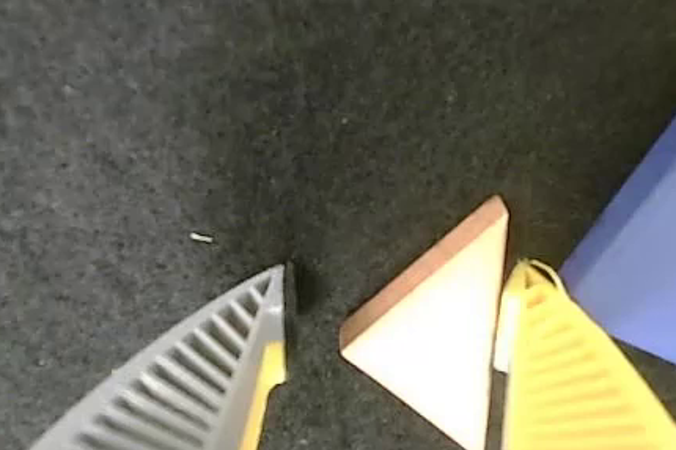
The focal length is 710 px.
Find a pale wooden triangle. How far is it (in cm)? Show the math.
Location: (434, 332)
Opposite edges: (354, 314), (495, 329)
Size in pixels = √((495 − 354)² + (329 − 314)²) = 142 px
Actual size ≈ 2.3 cm
Distance = focal length × actual size ÷ size in pixels = 710 × 2.3 ÷ 142 = 11.5 cm
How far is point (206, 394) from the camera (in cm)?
9.4
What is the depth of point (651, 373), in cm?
12.3
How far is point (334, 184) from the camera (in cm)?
10.6
